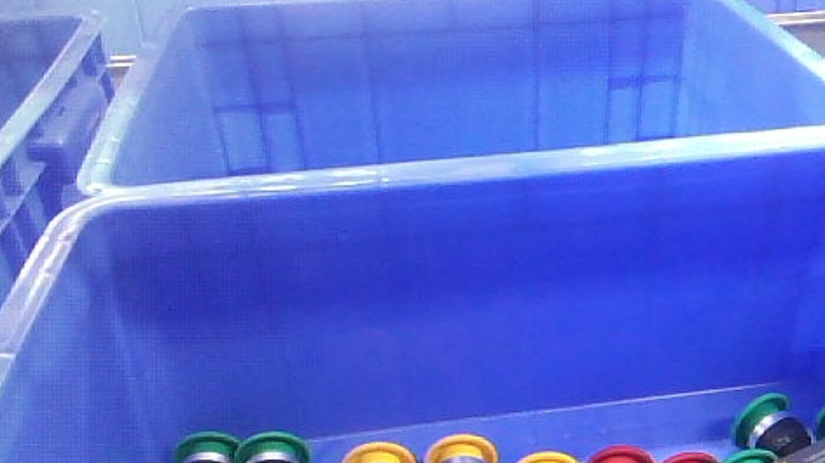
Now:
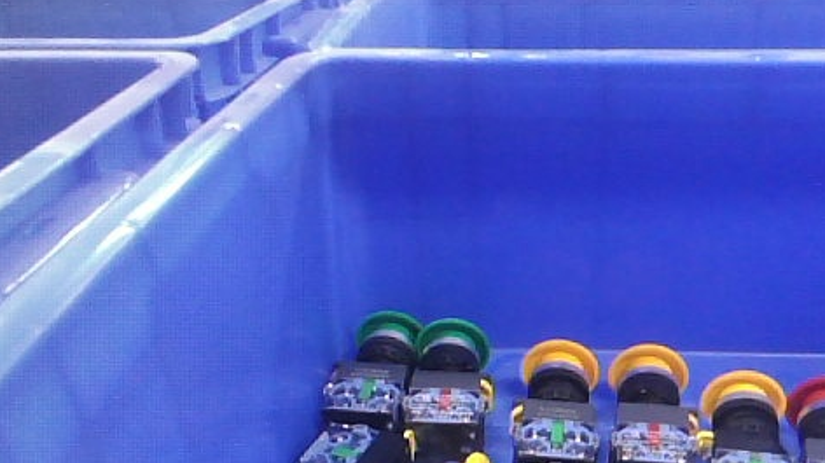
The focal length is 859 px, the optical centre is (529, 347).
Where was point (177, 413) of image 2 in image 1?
out of view
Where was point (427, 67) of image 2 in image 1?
[204, 207]
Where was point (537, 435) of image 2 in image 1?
out of view
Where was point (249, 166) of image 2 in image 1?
[31, 380]
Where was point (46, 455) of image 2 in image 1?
out of view
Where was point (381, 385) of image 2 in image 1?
out of view
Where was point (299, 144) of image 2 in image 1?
[81, 312]
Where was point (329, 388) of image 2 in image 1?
out of view
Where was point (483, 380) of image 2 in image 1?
out of view
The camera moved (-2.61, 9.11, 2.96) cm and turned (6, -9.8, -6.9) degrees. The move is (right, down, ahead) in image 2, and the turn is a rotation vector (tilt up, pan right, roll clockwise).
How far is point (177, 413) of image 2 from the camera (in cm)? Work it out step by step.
Same point in image 1: out of view, so can't triangulate
Depth by eye: about 25.1 cm
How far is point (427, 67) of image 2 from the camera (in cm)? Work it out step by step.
Same point in image 1: (204, 207)
Lens distortion: small
With the camera's turn undone = (204, 207) rotated by (-6, 9.8, 6.9) degrees = (379, 275)
Parallax in y = 275 - 67 = 208 px
Pixels from centre = 275 - 347 = -72 px
Depth = (focal length * move down - pixels from centre * move ahead) / parallax = (859 * 9.11 - (-72) * 2.96) / 208 = (7825.49 - (-213.12)) / 208 = 8038.61 / 208 = 38.6 cm
